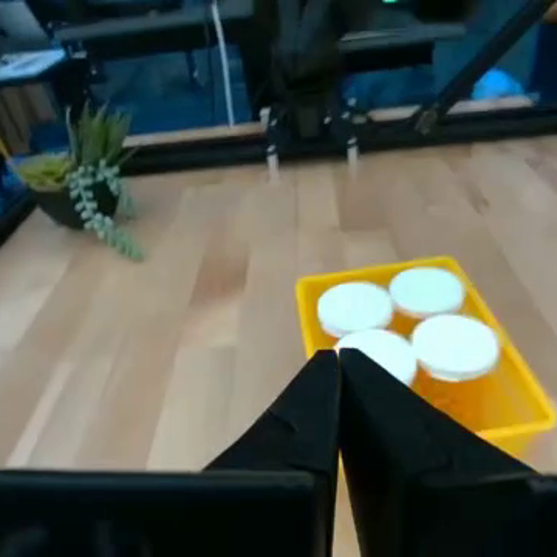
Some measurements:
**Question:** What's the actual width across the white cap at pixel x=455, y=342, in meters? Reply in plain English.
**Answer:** From the image, the width of the white cap at pixel x=455, y=342 is estimated at 0.046 m.

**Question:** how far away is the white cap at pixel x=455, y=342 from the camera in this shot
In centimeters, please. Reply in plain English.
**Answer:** The white cap at pixel x=455, y=342 sits 28.0 cm from the camera.

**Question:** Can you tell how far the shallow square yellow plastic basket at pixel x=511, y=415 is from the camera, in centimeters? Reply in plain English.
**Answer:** In this image, the depth of the shallow square yellow plastic basket at pixel x=511, y=415 is roughly 26.3 cm.

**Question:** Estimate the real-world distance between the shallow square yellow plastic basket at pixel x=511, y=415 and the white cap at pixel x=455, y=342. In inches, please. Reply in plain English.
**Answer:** The white cap at pixel x=455, y=342 lies at a distance from the shallow square yellow plastic basket at pixel x=511, y=415 of about 1.8 in.

